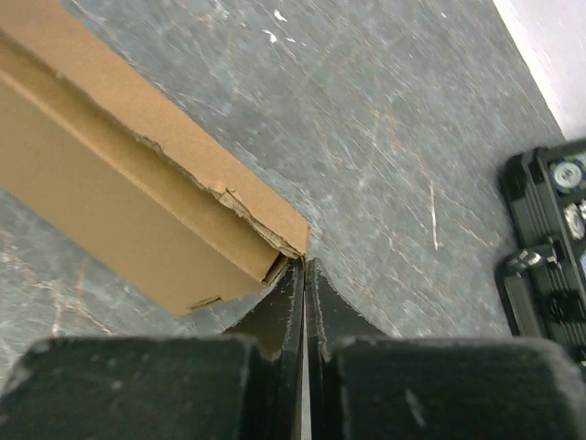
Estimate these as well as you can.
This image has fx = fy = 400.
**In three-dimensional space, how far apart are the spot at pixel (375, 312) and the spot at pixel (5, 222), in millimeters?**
260 mm

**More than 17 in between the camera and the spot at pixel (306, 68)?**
no

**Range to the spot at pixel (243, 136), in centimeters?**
30.0 cm

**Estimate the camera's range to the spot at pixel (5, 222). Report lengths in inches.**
8.7 in

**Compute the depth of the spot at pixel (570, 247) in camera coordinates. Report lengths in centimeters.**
38.1 cm

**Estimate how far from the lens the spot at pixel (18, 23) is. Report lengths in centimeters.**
12.3 cm

